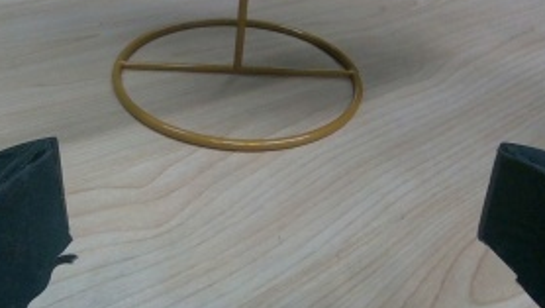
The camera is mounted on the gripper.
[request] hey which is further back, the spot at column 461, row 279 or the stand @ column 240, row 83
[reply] The stand @ column 240, row 83 is farther.
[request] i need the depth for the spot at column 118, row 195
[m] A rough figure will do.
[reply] I'd say 0.19 meters.
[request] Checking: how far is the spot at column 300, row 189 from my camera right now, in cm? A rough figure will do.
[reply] Roughly 20 centimeters from the viewpoint.
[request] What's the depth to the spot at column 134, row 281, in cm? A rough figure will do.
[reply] Maybe 16 centimeters.
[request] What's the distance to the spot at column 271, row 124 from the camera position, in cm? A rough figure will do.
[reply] The depth is 24 centimeters.
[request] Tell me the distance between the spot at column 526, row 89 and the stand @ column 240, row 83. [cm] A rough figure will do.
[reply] The distance is about 20 centimeters.
